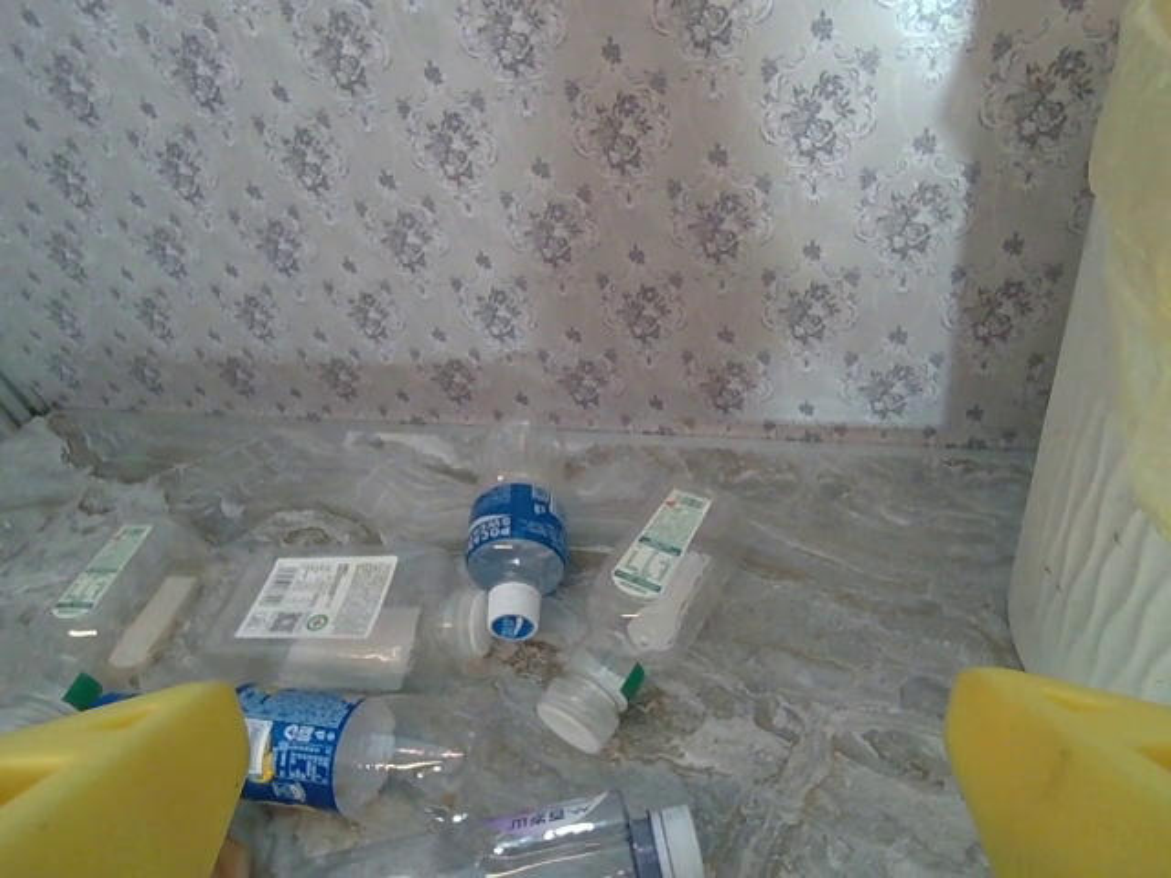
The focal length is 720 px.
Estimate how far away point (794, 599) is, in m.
0.434
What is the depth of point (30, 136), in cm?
55.6
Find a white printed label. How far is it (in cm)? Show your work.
Position in the image: (86, 589)
Edges: (64, 617), (140, 525)
Size in the image = √((140 − 64)² + (617 − 525)²) = 119 px
Real size ≈ 7.4 cm
Distance from the camera = focal length × real size ÷ size in the image = 720 × 7.4 ÷ 119 = 44.8 cm
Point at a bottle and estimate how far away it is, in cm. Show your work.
Position in the image: (518, 538)
Edges: (469, 530), (566, 530)
Size in the image = 566 − 469 = 97 px
Real size ≈ 6.0 cm
Distance from the camera = focal length × real size ÷ size in the image = 720 × 6.0 ÷ 97 = 44.5 cm
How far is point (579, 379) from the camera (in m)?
0.578
